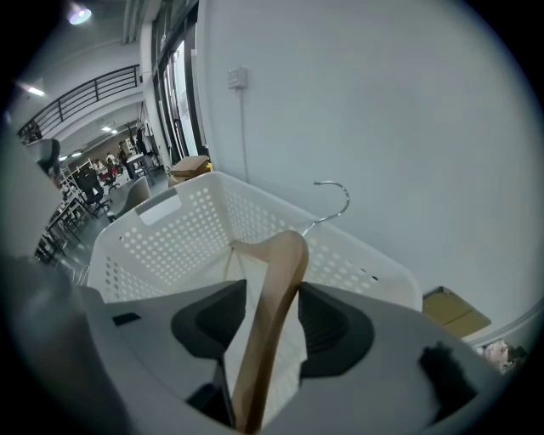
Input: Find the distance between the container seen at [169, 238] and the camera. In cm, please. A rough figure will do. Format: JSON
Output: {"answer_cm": 22}
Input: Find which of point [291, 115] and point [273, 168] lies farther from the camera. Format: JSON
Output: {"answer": "point [273, 168]"}
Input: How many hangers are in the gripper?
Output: One hanger
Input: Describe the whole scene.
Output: In a large indoor space, a gripper with dark fingertips holds a wooden hanger with a metal hook in front of a white perforated basket. A plain pale wall is behind it, with cardboard at either side of the basket. On the left, the room opens onto a busy area with desks, chairs and a railed upper level.
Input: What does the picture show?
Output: A gripper holds a wooden clothes hanger over a white plastic basket beside a pale wall.
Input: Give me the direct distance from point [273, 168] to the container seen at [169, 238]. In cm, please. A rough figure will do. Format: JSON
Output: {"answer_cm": 47}
